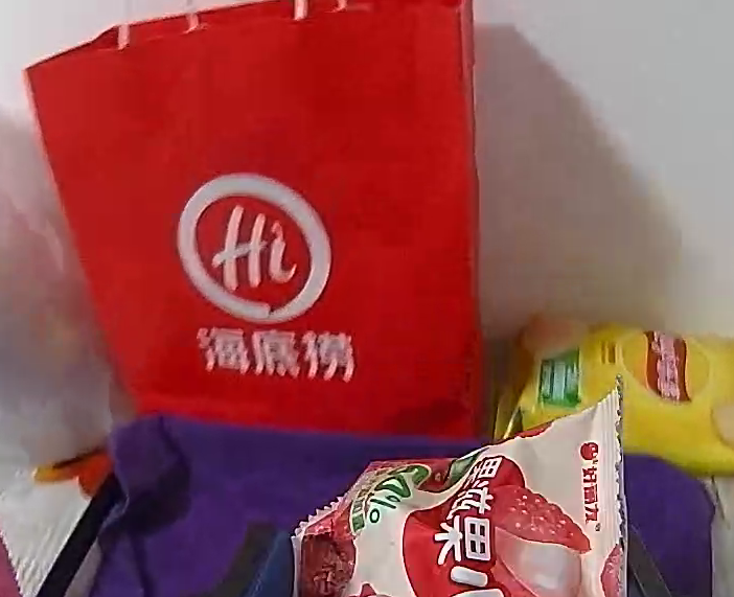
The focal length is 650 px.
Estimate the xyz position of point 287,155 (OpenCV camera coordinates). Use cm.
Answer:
(-3.8, -6.7, 29.5)

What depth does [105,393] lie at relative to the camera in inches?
16.69

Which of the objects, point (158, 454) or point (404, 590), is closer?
point (404, 590)

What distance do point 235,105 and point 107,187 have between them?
0.299ft

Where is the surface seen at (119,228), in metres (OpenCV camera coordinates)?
(-0.137, -0.041, 0.338)

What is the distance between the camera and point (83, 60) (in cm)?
28.5

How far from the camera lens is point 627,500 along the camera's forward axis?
12.48 inches

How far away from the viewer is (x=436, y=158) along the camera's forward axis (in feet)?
0.911

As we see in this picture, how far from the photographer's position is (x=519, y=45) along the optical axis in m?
0.356

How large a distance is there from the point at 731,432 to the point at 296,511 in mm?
270

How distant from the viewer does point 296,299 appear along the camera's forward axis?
339 mm

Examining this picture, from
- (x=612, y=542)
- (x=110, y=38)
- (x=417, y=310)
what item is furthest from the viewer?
(x=110, y=38)

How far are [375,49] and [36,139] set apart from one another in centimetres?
30.8

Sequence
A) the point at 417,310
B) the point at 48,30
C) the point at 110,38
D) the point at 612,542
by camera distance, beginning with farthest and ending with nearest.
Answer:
1. the point at 48,30
2. the point at 110,38
3. the point at 417,310
4. the point at 612,542

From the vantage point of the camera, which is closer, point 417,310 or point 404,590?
point 404,590

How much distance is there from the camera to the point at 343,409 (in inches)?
14.59

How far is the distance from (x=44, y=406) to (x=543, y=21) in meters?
0.398

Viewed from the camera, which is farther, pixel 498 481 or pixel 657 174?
pixel 657 174

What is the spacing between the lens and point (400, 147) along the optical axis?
279 millimetres

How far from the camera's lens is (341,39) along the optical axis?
25.8cm

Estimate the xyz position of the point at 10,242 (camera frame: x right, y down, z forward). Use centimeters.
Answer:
(-23.3, -4.2, 37.6)

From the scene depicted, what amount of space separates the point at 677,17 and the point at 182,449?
407mm

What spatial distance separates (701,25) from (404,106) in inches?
8.12
